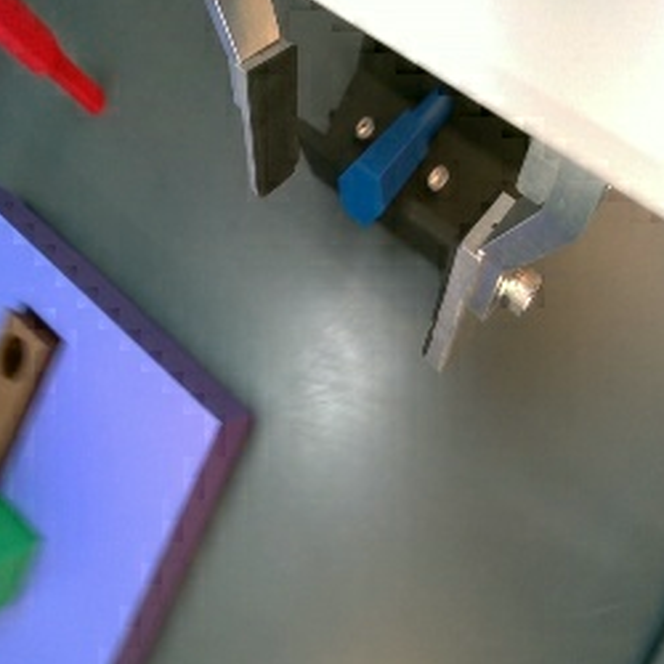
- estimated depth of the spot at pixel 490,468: 0.24 m.
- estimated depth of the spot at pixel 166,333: 0.28 m.
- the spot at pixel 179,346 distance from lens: 0.28 m.
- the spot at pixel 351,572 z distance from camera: 0.25 m.
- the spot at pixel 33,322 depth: 0.23 m.
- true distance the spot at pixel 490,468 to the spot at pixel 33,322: 0.27 m.
